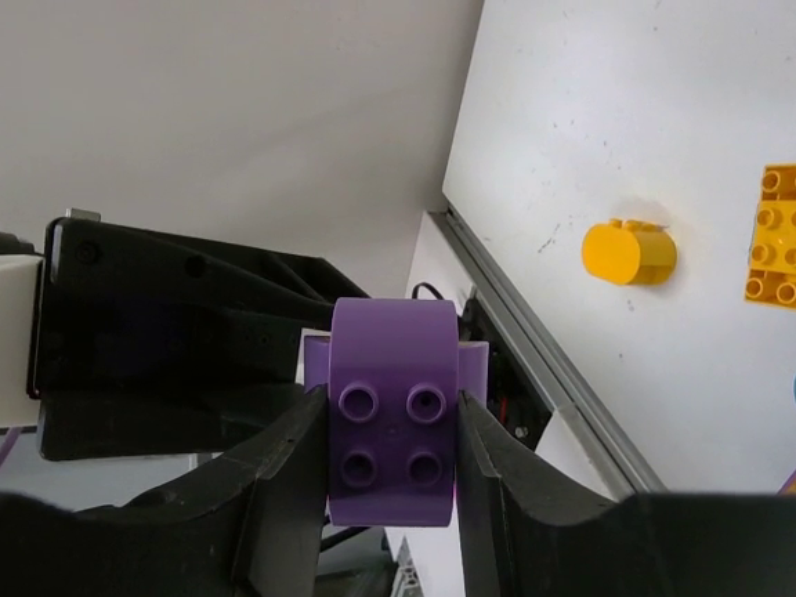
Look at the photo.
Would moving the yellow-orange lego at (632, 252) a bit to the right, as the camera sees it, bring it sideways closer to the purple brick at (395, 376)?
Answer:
no
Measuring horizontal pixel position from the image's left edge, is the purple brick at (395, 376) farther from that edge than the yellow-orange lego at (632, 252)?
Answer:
no
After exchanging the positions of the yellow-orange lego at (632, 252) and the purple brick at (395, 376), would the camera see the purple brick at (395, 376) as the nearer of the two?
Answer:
no
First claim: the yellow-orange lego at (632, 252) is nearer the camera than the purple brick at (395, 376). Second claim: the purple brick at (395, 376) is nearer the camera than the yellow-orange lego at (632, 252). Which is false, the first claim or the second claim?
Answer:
the first claim
